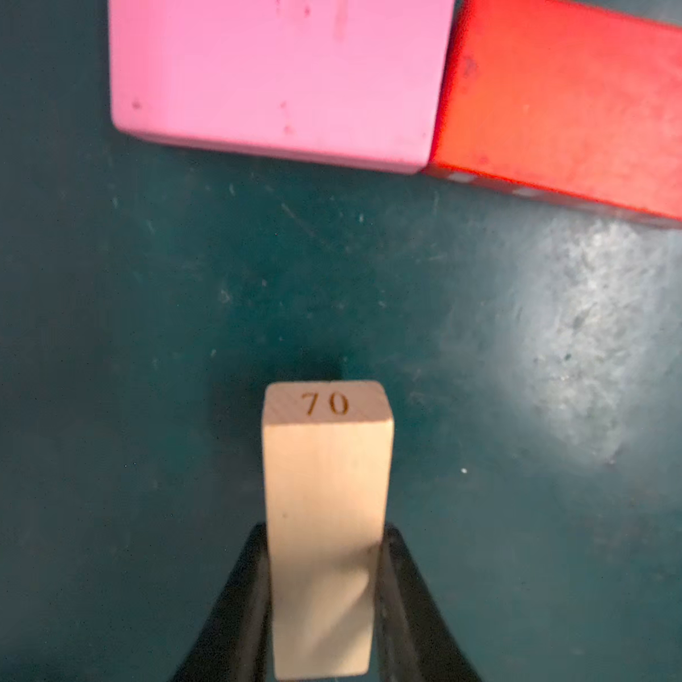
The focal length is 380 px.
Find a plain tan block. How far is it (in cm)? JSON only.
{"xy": [328, 422], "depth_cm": 6.7}
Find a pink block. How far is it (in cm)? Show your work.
Pixel: (290, 79)
Endpoints: (111, 86), (440, 86)
Apparent size = 440 - 111 = 329 px
Actual size ≈ 5.6 cm
Depth = focal length · actual size / apparent size = 380 · 5.6 / 329 = 6.5 cm
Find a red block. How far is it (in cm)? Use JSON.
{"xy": [604, 109], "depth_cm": 6.4}
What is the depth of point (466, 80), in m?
0.064
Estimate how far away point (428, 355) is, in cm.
8.9
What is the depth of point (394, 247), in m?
0.083
